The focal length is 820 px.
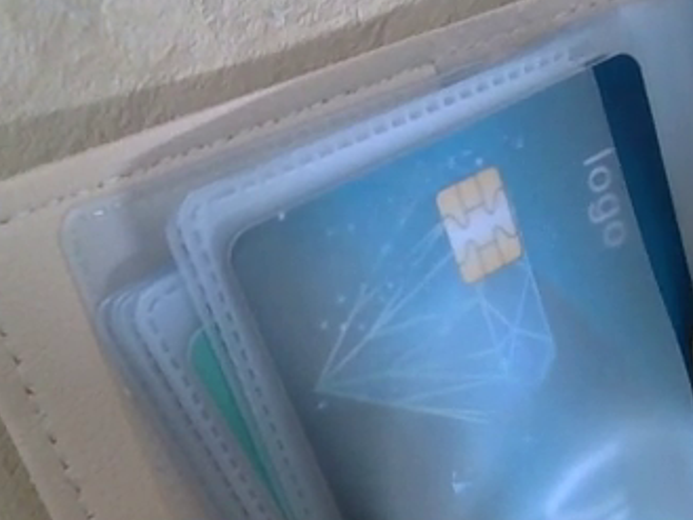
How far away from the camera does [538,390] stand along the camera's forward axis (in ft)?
0.322

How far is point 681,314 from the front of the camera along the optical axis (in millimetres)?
107

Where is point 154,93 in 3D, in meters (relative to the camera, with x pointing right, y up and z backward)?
(-0.020, 0.018, -0.089)

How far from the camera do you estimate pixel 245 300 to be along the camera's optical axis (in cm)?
8.5

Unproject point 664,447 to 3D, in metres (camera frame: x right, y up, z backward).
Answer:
(0.043, -0.025, -0.108)

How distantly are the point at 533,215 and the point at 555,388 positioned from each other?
0.021 metres

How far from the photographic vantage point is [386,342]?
0.090m

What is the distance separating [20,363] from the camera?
8.5 cm

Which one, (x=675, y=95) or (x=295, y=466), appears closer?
(x=295, y=466)

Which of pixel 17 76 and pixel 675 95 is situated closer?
pixel 17 76

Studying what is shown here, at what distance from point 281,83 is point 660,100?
53 millimetres

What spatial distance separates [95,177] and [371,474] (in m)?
0.044

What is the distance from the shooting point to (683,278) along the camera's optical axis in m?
0.107

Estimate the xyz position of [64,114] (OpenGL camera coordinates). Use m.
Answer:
(-0.029, 0.015, -0.085)

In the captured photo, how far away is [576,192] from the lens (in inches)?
3.87

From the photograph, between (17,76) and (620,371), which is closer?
(17,76)

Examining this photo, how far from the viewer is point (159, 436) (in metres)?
0.090

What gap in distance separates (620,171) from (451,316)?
0.029 meters

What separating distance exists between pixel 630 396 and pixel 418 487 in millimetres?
32

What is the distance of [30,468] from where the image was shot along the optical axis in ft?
0.282
